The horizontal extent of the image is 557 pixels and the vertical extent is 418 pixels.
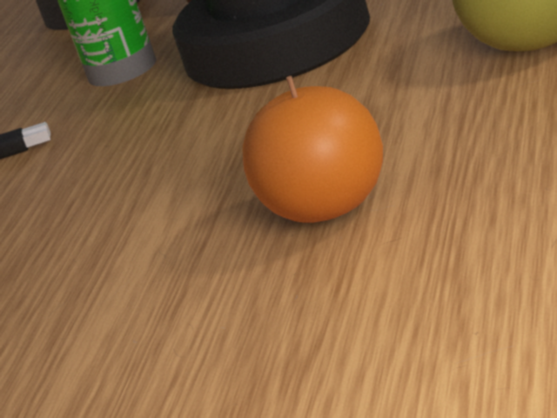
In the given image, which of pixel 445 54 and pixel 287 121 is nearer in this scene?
pixel 287 121

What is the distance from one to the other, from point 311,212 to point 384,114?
0.421ft

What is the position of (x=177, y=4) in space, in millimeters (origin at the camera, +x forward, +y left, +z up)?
(1051, 72, 146)

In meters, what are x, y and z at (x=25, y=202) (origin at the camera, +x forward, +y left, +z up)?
(0.822, 0.142, 0.004)

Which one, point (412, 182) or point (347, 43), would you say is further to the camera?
point (347, 43)

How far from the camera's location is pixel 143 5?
1072 mm

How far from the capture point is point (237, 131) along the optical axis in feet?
2.703

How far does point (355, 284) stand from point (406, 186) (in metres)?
0.084

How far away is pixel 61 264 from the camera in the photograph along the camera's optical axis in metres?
0.742

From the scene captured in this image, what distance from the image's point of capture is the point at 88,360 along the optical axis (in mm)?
651

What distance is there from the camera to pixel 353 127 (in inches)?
26.46

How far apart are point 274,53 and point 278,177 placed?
202 mm

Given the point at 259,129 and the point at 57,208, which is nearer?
the point at 259,129

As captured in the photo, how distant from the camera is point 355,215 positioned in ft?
2.290

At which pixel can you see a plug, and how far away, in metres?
[23, 139], 0.882 metres

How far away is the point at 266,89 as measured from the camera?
866 millimetres

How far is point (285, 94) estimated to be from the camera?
69.1 centimetres

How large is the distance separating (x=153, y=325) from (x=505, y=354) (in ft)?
0.569
